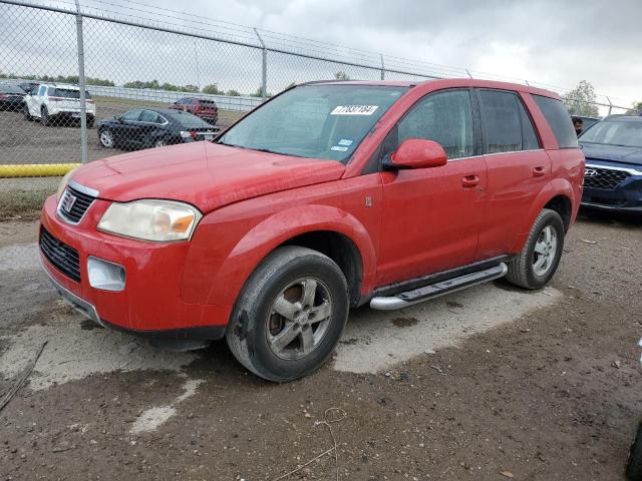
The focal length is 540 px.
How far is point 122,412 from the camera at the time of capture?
2.77m

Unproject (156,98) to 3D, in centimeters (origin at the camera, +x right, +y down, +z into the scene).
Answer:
(-322, -279, 1062)

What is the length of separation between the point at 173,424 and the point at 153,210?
1.07m

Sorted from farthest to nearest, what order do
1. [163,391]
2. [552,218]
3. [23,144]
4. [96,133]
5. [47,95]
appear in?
[96,133] > [23,144] > [47,95] > [552,218] > [163,391]

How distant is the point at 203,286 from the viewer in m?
2.68

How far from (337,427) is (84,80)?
19.8 ft

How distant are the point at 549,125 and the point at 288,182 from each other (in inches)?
118

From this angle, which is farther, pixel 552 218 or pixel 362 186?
pixel 552 218

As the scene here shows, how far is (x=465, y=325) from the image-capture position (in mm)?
4219

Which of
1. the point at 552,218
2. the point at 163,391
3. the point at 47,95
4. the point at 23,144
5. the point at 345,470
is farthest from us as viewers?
the point at 23,144

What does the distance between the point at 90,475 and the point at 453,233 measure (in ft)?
8.92

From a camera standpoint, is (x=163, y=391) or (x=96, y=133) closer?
(x=163, y=391)

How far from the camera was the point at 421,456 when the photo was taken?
2590 millimetres

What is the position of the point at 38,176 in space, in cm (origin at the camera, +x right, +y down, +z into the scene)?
(-469, -106, 898)

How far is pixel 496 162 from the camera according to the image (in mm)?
4141

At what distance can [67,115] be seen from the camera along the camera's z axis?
1414 cm

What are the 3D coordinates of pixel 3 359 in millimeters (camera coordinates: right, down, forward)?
(-1894, 709, 3225)

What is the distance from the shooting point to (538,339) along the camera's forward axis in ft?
13.3

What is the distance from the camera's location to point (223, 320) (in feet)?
9.18

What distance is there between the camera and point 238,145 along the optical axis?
388cm

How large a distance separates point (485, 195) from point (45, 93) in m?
10.3

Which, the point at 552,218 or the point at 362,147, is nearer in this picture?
the point at 362,147

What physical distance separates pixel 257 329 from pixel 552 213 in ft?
10.7
